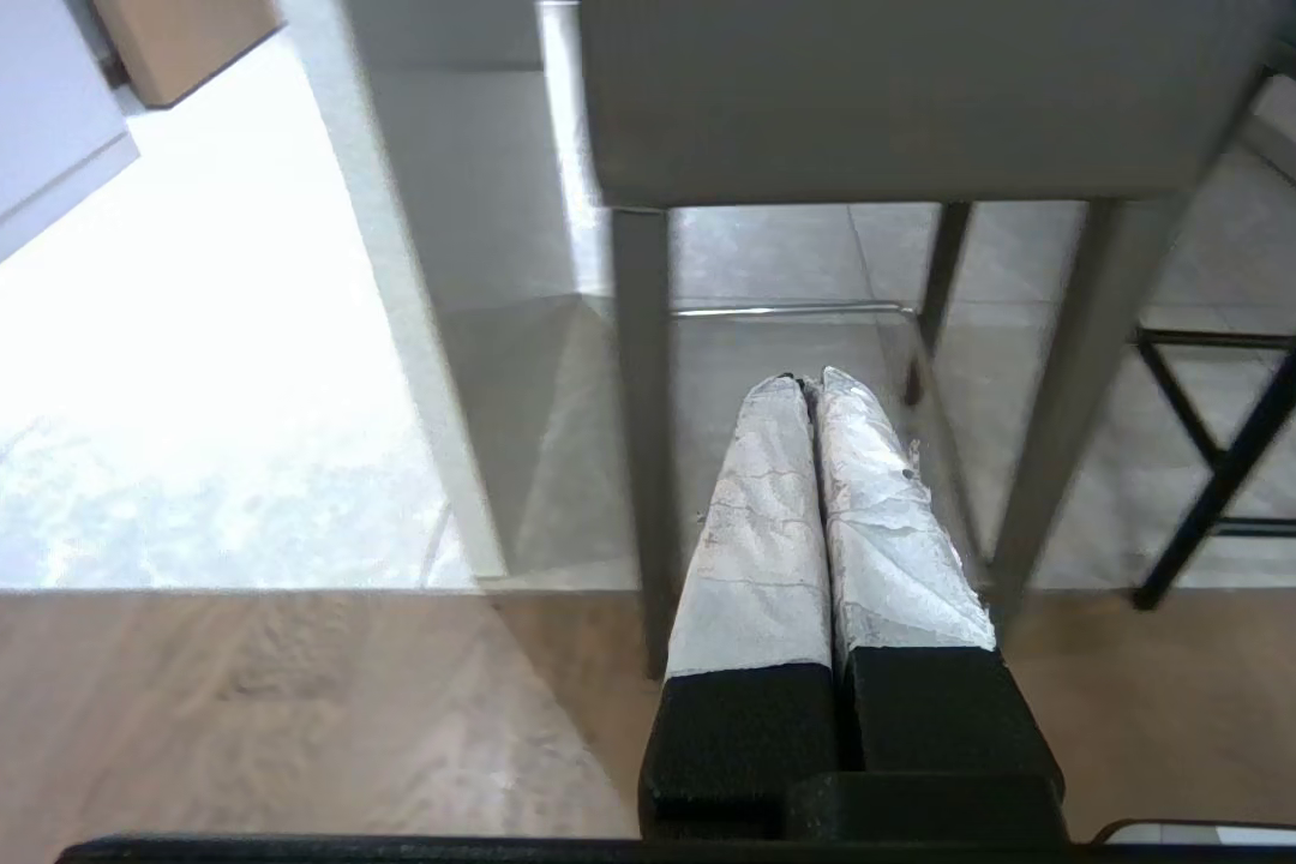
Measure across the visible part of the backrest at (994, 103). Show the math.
True size ≈ 36.3 cm
Edge pixels: (586, 103), (1236, 103)
Size in the image = 1236 - 586 = 650 px
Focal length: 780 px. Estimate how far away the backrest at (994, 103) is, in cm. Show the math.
Depth = focal length × true size / size in the image = 780 × 36.3 / 650 = 43.6 cm
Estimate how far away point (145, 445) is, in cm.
103.8
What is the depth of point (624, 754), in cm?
76.1
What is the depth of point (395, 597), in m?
0.880
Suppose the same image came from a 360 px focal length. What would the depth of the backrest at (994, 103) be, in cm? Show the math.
Depth = focal length × true size / size in the image = 360 × 36.3 / 650 = 20.1 cm
